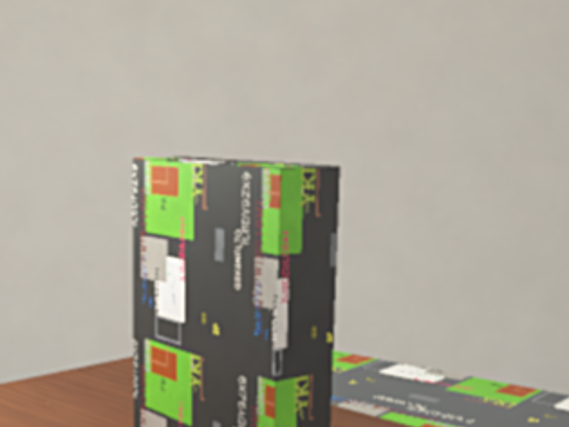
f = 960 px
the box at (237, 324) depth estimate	29.5 inches
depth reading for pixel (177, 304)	31.9 inches
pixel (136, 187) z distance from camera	33.5 inches
